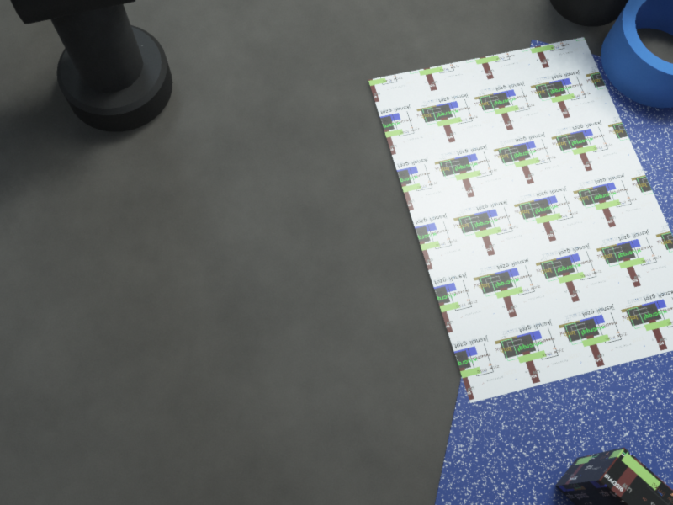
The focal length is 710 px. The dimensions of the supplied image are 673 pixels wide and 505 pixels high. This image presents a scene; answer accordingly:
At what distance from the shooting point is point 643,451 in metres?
0.538

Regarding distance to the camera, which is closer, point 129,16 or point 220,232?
point 220,232

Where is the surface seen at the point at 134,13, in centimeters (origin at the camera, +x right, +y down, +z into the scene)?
(-18.8, -22.2, 66.2)

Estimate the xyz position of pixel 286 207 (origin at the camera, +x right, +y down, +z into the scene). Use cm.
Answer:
(-4.2, -3.8, 59.9)

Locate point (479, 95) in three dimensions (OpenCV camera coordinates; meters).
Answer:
(0.128, -0.141, 0.642)

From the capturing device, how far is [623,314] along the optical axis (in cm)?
57.5

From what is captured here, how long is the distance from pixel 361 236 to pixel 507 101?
7.38 inches

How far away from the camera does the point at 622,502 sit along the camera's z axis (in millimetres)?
444

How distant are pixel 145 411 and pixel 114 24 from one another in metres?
0.290

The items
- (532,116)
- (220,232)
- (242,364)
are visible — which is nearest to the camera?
(242,364)

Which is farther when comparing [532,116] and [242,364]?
[532,116]

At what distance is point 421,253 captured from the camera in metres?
0.590

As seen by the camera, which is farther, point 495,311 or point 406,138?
point 406,138

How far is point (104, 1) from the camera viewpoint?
487mm

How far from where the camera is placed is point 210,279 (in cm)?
57.5

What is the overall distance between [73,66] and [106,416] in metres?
0.289

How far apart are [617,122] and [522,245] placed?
0.503 ft

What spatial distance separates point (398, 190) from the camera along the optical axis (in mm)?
609

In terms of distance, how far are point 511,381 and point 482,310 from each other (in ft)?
0.197

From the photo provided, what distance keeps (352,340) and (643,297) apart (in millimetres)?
240

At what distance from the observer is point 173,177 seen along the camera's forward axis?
1.985 feet

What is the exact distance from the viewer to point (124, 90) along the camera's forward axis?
23.32 inches

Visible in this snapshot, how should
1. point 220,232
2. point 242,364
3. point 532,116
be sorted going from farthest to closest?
point 532,116 > point 220,232 > point 242,364
